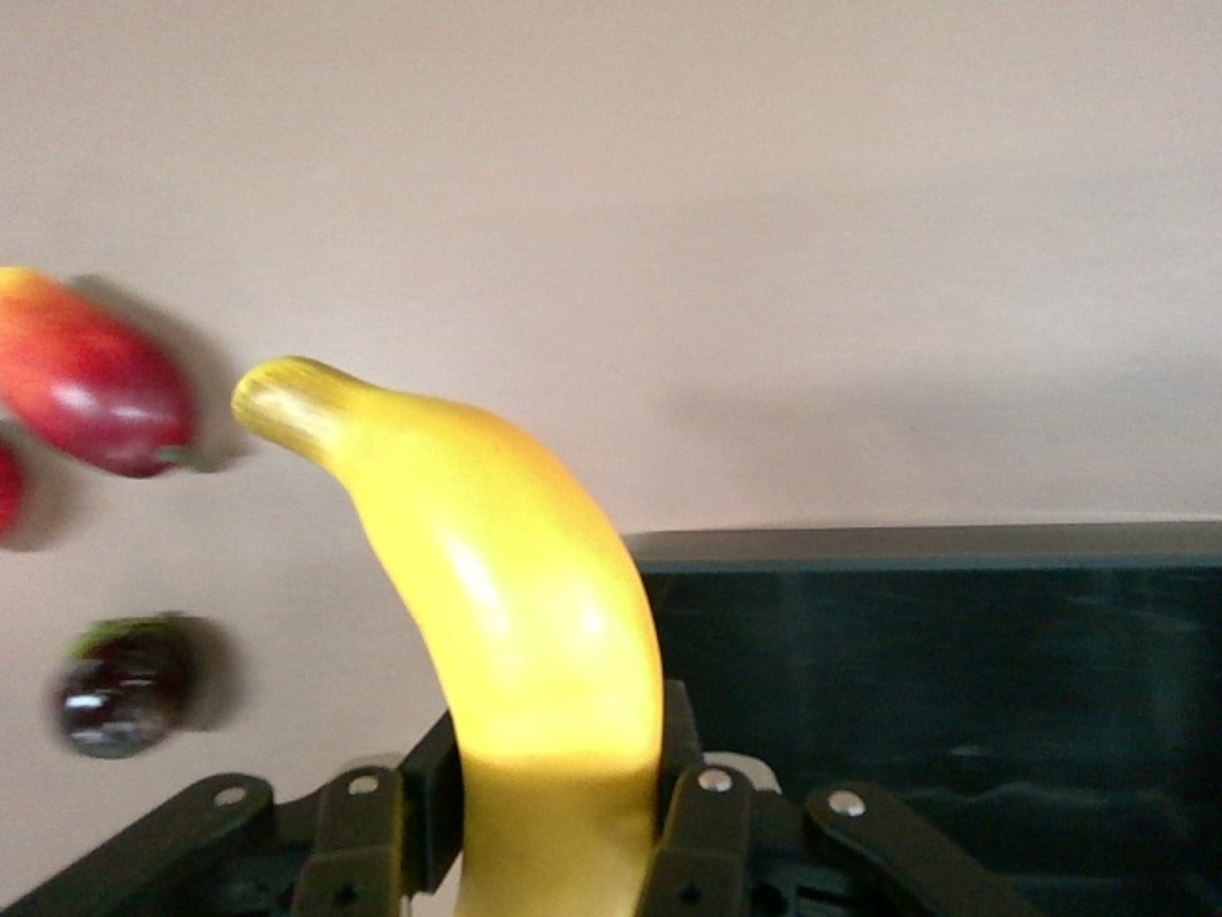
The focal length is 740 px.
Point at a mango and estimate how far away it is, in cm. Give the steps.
Position in the image: (96, 383)
Endpoints: (46, 441), (119, 317)
Apparent size = sqrt((119 - 46)^2 + (441 - 317)^2) = 144 px
Actual size ≈ 6.3 cm
Depth = focal length * actual size / apparent size = 740 * 6.3 / 144 = 32.4 cm
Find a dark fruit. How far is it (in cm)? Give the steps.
Position in the image: (125, 686)
Endpoints: (118, 621), (138, 754)
Apparent size = sqrt((138 - 118)^2 + (754 - 621)^2) = 134 px
Actual size ≈ 6.4 cm
Depth = focal length * actual size / apparent size = 740 * 6.4 / 134 = 35.3 cm
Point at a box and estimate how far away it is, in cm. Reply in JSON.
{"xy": [953, 652], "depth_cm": 33.2}
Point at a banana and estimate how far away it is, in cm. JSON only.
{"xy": [508, 595], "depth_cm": 12.0}
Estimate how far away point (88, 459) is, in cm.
32.9
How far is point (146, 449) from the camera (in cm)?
33.4
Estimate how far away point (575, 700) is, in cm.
12.2
